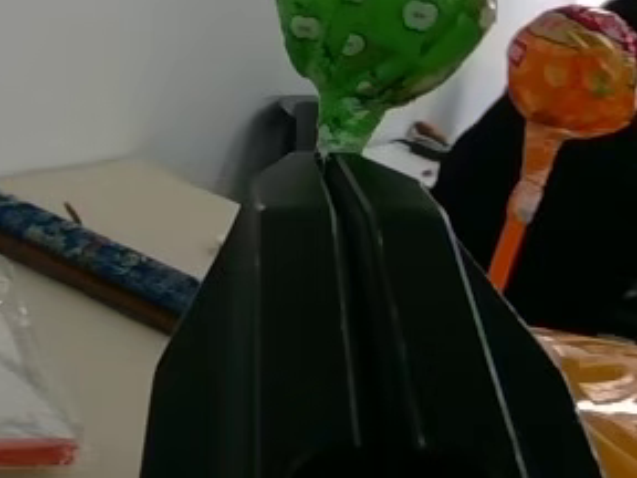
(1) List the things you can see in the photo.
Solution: Two wrapped lollipops, black gripper, blue patterned object, clear plastic bag, shiny orange wrapping
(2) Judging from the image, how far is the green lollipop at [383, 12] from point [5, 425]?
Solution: 37.7 centimetres
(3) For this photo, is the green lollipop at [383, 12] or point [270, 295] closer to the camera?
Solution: Point [270, 295]
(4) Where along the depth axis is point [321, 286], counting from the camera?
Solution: 6.9 centimetres
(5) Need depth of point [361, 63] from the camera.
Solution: 12.0 centimetres
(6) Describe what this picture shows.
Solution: A black gripper points toward a wrapped green lollipop, with an orange lollipop to the right and a blue patterned object and a clear plastic bag on a pale surface to the left.
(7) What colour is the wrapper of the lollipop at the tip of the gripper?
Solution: Green
